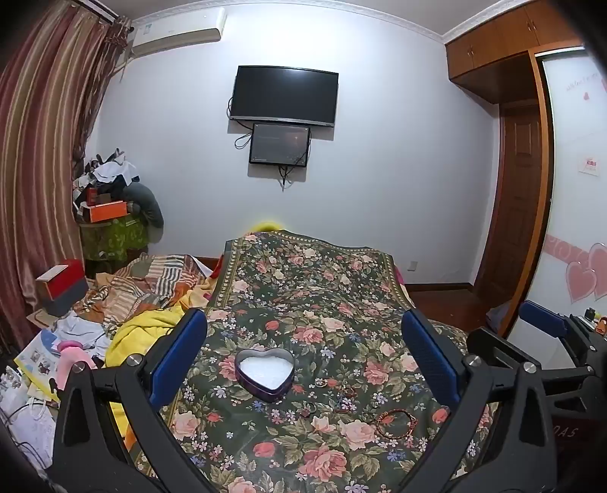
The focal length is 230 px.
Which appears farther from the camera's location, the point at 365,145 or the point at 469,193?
the point at 469,193

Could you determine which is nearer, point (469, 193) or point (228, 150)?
point (228, 150)

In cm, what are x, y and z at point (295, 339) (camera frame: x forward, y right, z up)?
(42.8, -1.9, -18.7)

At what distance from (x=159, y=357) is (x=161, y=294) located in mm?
1010

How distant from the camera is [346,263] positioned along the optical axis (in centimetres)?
97.1

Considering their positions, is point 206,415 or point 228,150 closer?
point 206,415

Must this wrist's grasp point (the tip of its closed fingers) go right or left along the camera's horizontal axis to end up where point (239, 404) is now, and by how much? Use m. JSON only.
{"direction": "left", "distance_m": 0.097}

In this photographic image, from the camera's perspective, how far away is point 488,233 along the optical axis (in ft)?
5.886

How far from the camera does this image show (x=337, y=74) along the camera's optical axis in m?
1.353

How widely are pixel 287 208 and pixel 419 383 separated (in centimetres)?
150.5

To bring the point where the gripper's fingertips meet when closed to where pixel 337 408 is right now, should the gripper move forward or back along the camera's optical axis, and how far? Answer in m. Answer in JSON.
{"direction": "forward", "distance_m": 0.168}

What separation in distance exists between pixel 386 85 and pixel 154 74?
75.29 inches

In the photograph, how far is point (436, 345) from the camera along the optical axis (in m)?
0.083

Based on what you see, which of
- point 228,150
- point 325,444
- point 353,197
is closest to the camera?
point 325,444

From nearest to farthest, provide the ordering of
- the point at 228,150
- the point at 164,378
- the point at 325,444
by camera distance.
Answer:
the point at 164,378, the point at 325,444, the point at 228,150

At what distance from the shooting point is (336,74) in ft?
4.431

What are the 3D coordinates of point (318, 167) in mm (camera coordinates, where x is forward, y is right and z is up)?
(1618, 95, 556)

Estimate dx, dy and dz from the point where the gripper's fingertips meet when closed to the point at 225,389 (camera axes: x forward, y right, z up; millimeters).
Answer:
(174, -126, -197)

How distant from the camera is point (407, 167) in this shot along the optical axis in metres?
1.663

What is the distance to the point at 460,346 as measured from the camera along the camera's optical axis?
399 mm

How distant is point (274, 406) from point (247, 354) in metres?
0.107

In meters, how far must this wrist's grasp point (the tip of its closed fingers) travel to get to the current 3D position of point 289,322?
0.368

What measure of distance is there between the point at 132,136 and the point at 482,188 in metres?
3.211

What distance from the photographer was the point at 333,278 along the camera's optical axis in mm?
880

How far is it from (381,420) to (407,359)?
146mm

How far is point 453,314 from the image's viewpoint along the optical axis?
1.633 m

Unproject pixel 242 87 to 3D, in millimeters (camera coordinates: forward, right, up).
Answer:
(1333, -436, 1102)
